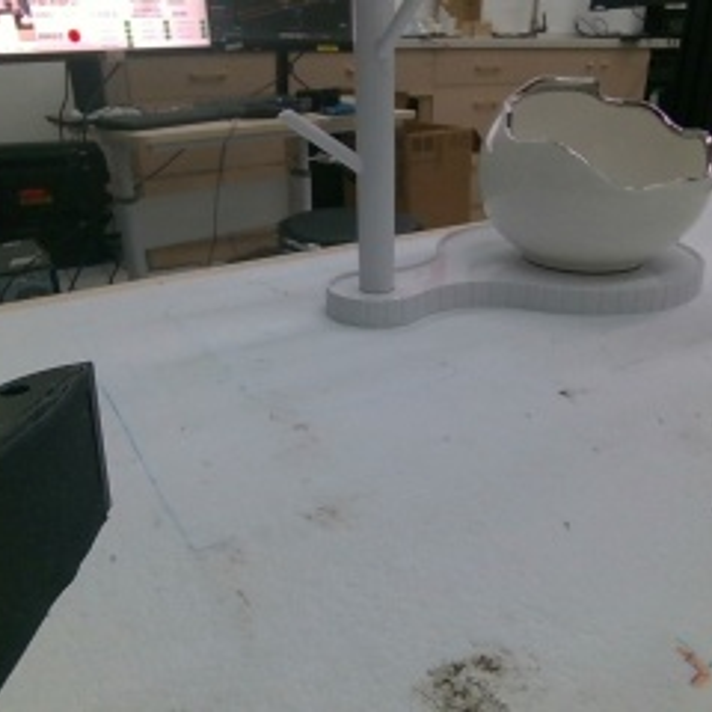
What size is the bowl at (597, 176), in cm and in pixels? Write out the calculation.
Actual size ~ 12.1 cm
Edge pixels: (488, 140), (689, 223)
Size in the image = sqrt((689 - 488)**2 + (223 - 140)**2) = 217 px
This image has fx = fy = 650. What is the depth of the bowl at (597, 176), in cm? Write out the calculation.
Depth = focal length * actual size / size in the image = 650 * 12.1 / 217 = 36.2 cm
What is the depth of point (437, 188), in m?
2.204
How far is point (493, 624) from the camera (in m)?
0.165
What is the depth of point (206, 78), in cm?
225.6
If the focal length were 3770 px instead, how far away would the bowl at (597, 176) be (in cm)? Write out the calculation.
Depth = focal length * actual size / size in the image = 3770 * 12.1 / 217 = 210.2 cm
